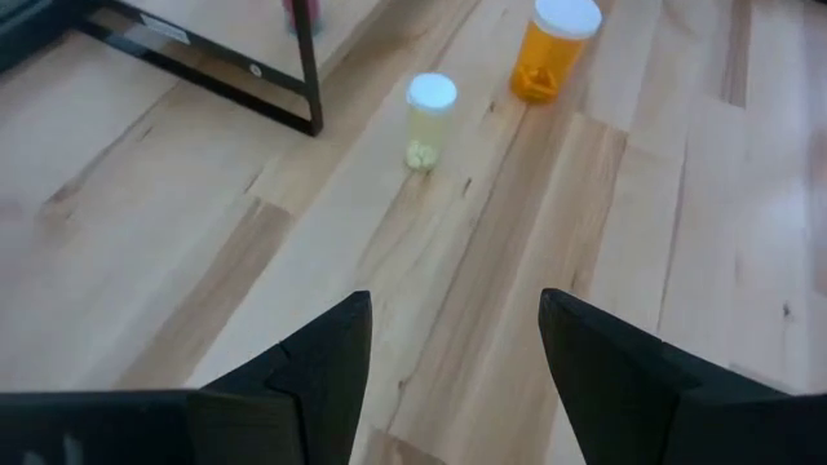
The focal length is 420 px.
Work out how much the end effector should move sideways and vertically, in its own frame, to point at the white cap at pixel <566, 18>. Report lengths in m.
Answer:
To center the white cap at pixel <566, 18> on the tool axis, the gripper moves 0.084 m right and 0.096 m up.
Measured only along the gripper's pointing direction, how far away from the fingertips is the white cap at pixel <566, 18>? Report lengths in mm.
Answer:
201 mm ahead.
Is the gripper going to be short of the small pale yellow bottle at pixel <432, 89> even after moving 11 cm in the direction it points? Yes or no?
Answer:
Yes.
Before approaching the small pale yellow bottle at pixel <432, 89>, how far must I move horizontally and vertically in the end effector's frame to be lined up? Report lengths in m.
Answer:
It's 0.003 m left and 0.053 m up in the gripper's frame.
